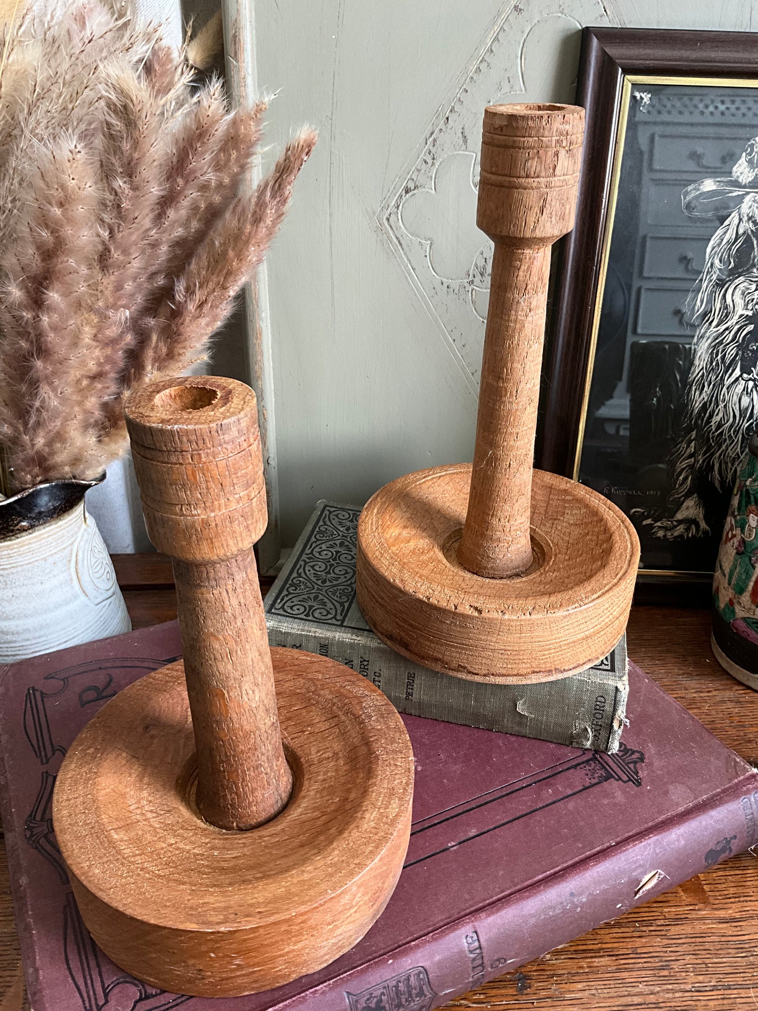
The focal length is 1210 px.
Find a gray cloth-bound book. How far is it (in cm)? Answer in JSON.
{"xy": [413, 687], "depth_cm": 56.8}
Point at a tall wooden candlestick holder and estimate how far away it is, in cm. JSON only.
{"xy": [230, 745], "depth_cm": 44.7}
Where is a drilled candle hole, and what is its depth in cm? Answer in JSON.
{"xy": [187, 397], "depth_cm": 39.9}
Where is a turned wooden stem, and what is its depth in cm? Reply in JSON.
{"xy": [514, 316], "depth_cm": 51.0}
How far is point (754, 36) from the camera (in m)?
0.58
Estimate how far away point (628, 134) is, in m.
0.59
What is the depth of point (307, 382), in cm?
68.0
